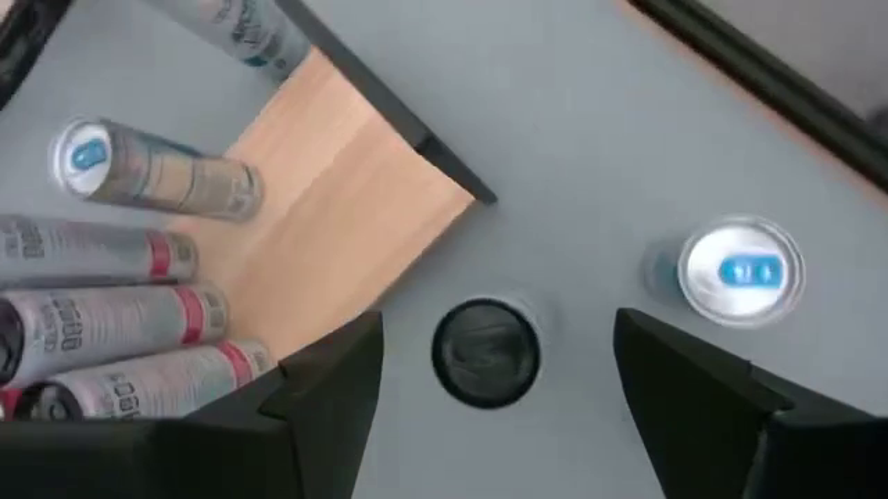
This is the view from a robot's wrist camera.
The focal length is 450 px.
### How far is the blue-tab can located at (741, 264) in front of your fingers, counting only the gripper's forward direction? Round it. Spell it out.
ten centimetres

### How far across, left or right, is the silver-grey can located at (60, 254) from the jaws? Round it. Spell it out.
left twenty-seven centimetres

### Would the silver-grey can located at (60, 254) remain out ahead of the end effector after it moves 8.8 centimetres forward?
yes

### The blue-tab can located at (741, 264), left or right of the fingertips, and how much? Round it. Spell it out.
right thirteen centimetres

